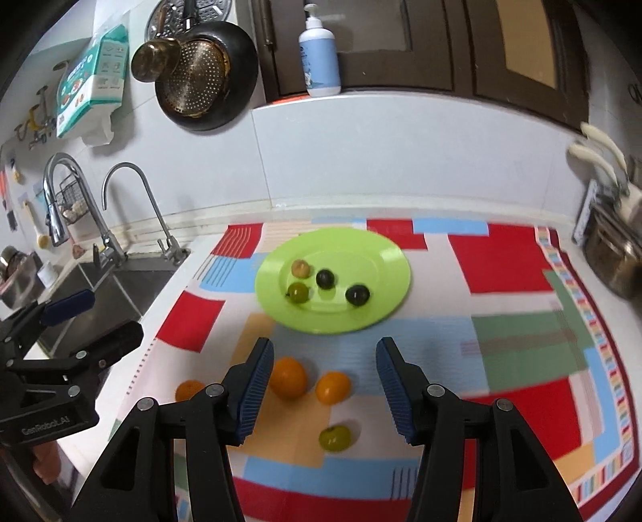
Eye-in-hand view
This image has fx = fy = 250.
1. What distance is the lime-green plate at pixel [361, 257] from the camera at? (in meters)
0.379
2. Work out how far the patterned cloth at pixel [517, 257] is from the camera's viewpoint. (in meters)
0.342
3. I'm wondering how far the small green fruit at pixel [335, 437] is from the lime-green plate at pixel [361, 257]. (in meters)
0.267
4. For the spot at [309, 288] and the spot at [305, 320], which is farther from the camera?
spot at [309, 288]
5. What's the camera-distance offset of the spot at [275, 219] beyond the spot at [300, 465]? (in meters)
0.305
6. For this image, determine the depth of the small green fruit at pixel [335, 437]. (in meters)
0.173
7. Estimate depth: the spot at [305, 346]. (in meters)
0.276
